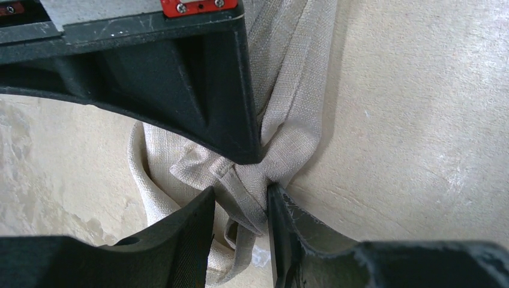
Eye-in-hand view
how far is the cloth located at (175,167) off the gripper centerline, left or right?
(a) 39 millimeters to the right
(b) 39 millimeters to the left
(b) 39 millimeters to the left
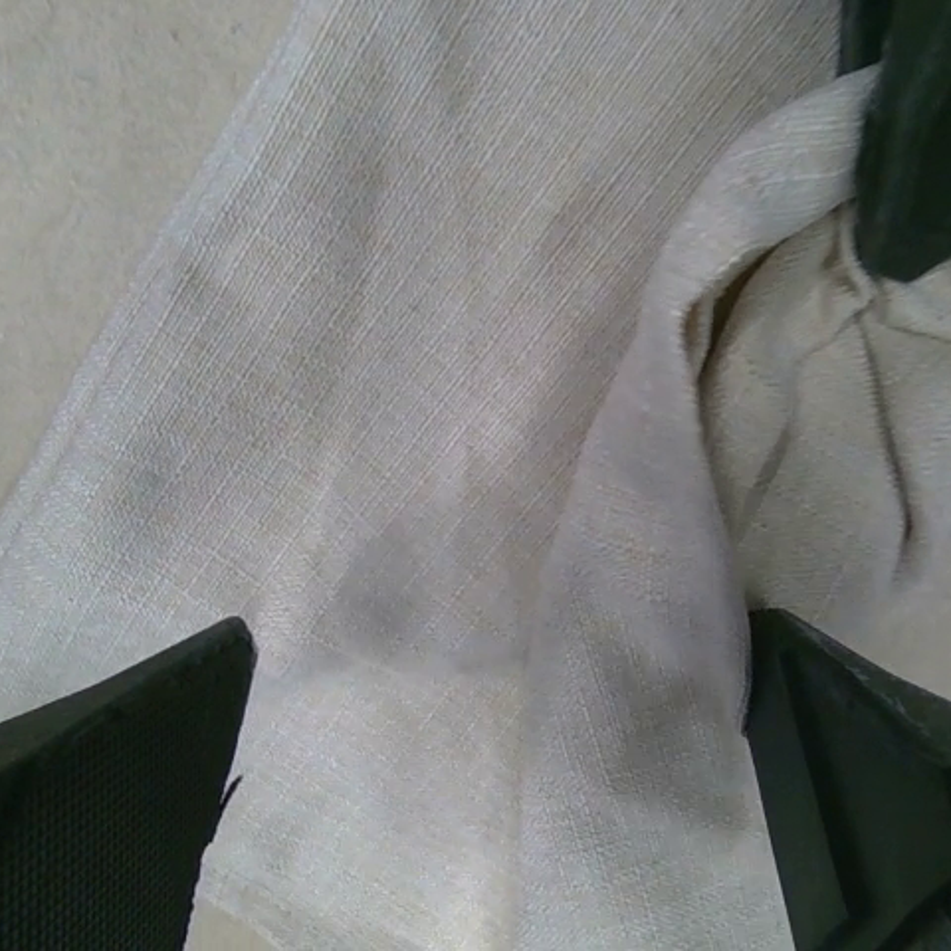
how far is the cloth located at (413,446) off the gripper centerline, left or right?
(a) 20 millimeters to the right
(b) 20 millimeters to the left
(b) 20 millimeters to the left
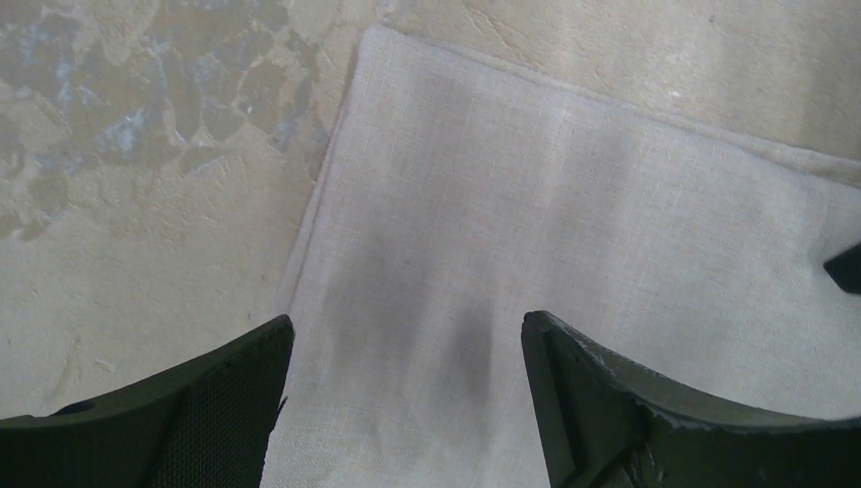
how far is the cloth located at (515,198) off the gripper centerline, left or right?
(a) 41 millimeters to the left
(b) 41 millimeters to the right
(b) 41 millimeters to the right
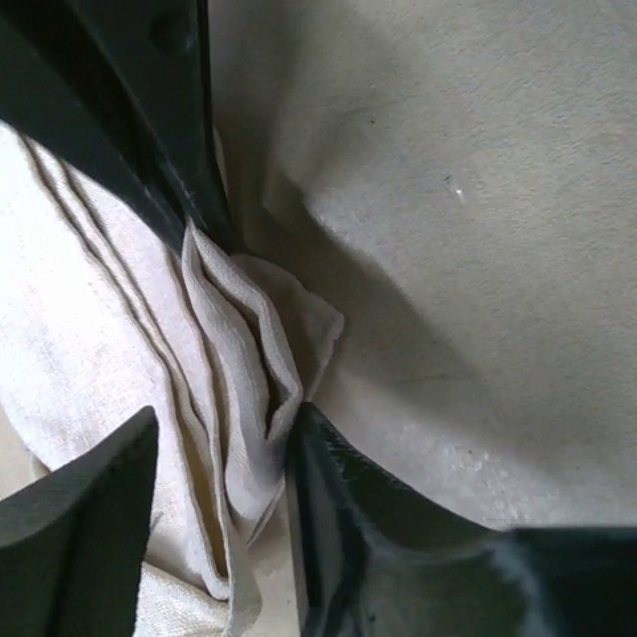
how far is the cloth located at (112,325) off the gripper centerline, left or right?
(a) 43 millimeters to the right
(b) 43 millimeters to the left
(b) 43 millimeters to the left
